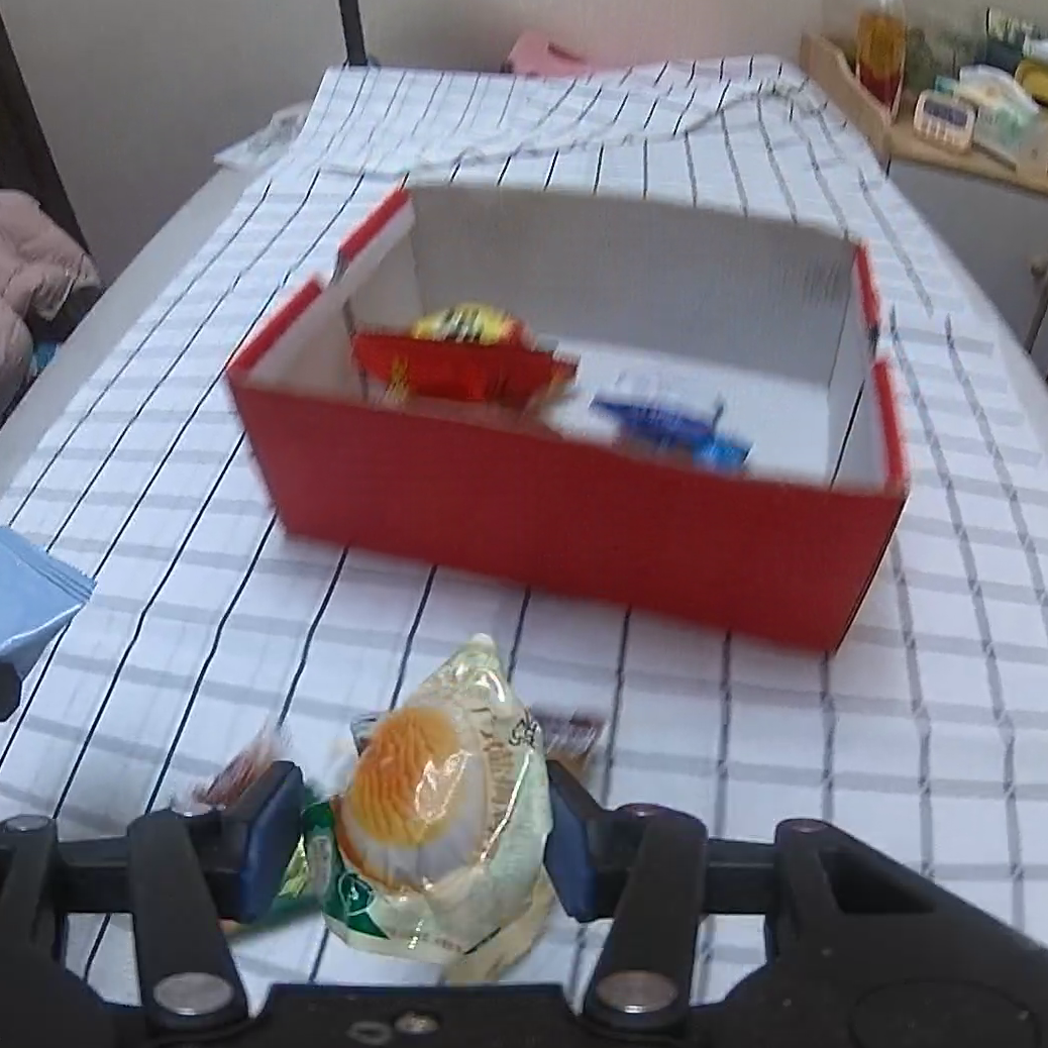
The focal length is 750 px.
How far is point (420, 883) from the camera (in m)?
0.121
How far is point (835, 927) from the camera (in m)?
0.061
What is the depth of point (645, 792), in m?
0.290
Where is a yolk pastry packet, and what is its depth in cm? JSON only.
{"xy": [425, 850], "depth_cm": 12.0}
